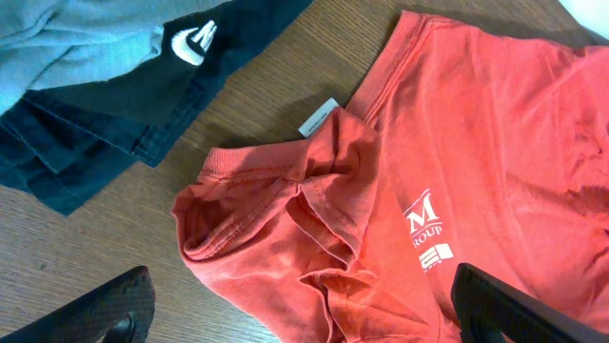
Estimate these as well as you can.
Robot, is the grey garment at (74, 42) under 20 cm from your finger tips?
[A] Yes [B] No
A
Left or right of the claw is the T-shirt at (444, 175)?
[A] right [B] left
A
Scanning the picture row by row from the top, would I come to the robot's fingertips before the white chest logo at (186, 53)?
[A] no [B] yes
A
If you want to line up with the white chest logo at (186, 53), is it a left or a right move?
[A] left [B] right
A
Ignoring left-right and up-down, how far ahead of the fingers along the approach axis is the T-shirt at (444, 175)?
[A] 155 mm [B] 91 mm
A
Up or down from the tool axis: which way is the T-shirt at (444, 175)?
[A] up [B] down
B
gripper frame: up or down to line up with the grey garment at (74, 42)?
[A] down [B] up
B
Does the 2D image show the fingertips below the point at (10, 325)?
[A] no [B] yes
A
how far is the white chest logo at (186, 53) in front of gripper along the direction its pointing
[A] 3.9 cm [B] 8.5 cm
B
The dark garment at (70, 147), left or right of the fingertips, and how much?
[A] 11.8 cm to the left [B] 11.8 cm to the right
A
